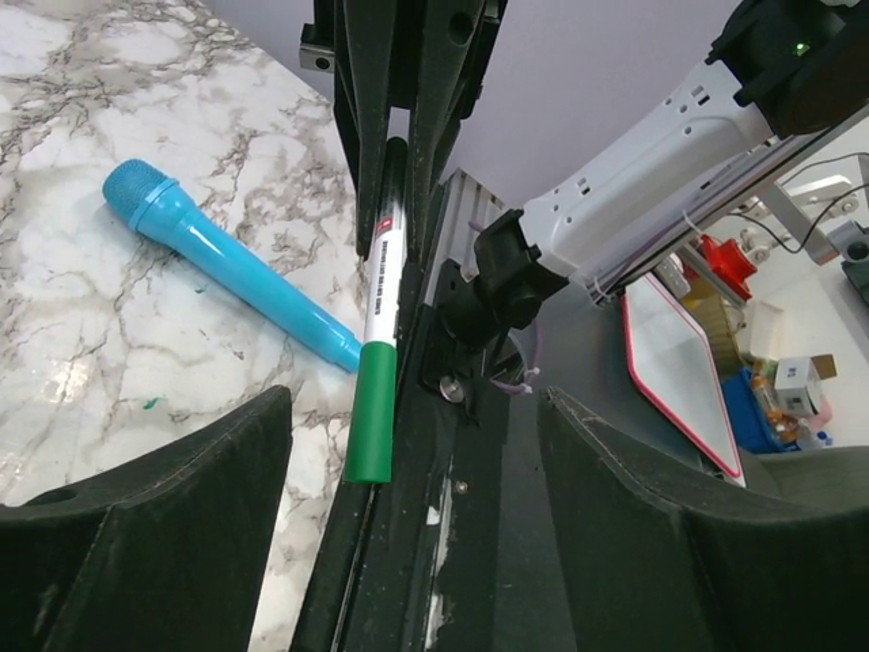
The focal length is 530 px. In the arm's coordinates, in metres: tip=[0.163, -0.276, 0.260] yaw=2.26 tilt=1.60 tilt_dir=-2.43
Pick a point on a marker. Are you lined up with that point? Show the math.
Marker: pixel (372, 421)
Going straight down, the gripper lands at: (172, 603)
Gap right in the image: about -0.010 m (measured in the arm's xy plane; from this camera angle, the point appears right of the landing spot)
Gap up in the image: about -0.010 m (measured in the arm's xy plane; from this camera angle, the point appears above the landing spot)
Image right, in the arm's axes = (cos(yaw), sin(yaw)) = (cos(2.26), sin(2.26)) = (-0.636, 0.772)
Image up, in the arm's axes = (-sin(yaw), cos(yaw)) = (-0.772, -0.636)
Move = gap right * image right + gap up * image up = -0.010 * (-0.636, 0.772) + (-0.010) * (-0.772, -0.636) = (0.014, -0.001) m
New position = tip + move = (0.163, -0.276) + (0.014, -0.001) = (0.177, -0.277) m
Length of the move = sqrt(0.014^2 + (-0.001)^2) = 0.014 m
Lined up (within 0.02 m)? 0.014 < 0.02, so yes
